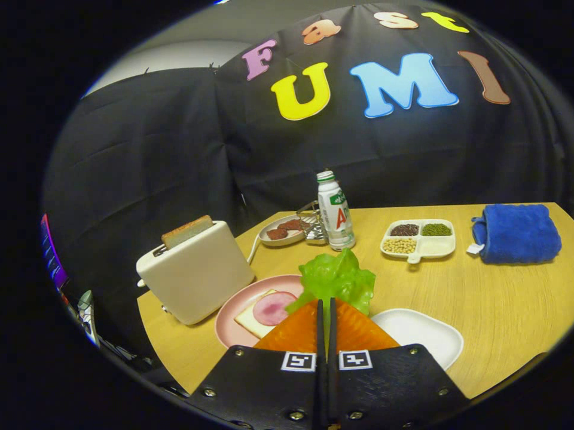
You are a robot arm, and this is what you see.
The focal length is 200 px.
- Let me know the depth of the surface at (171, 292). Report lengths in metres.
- 0.281 m
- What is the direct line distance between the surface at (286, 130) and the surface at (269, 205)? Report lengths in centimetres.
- 45.9 cm
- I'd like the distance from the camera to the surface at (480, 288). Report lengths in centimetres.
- 16.8 cm
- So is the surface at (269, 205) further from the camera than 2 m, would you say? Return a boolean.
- False
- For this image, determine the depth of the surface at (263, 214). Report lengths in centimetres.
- 112.3 cm
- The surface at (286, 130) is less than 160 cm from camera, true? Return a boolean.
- True
